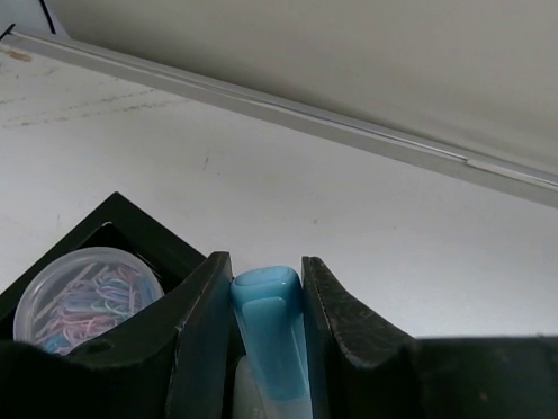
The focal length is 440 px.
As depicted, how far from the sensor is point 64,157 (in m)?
0.398

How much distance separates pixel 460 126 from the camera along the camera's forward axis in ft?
1.389

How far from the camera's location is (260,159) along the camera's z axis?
1.329ft

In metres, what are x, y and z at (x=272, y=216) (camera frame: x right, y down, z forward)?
(-0.005, 0.006, 0.375)

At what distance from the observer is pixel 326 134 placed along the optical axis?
1.401 feet

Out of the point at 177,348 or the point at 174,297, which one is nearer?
the point at 177,348

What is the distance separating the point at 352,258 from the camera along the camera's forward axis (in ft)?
1.176

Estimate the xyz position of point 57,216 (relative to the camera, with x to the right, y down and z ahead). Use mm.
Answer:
(-185, 6, 368)

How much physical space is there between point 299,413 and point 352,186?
26.7 cm

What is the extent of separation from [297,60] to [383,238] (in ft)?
0.640

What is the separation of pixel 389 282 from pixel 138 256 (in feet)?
0.683

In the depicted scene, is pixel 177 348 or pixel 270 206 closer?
pixel 177 348

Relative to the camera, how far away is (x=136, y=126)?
420 mm

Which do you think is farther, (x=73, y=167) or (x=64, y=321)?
(x=73, y=167)

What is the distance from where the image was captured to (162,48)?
50.1 cm

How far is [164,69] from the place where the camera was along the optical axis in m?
0.478

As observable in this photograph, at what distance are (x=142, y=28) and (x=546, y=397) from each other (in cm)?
53.1
